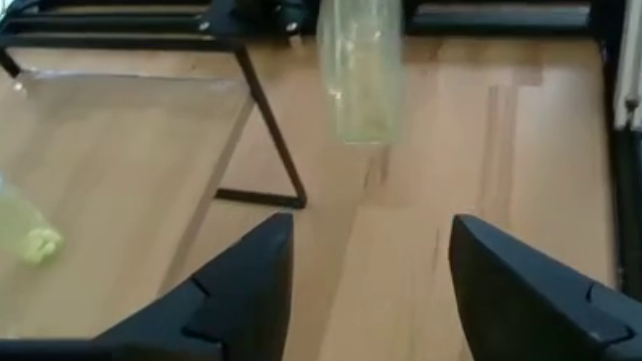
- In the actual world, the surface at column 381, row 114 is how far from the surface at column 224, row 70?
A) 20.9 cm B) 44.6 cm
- B) 44.6 cm
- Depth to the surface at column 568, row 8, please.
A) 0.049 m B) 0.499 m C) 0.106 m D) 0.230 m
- B) 0.499 m
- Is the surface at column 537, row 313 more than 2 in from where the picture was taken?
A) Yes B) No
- A) Yes
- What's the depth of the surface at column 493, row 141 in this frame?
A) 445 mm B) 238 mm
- A) 445 mm
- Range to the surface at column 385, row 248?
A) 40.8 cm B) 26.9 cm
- A) 40.8 cm
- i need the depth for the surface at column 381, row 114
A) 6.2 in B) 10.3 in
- A) 6.2 in
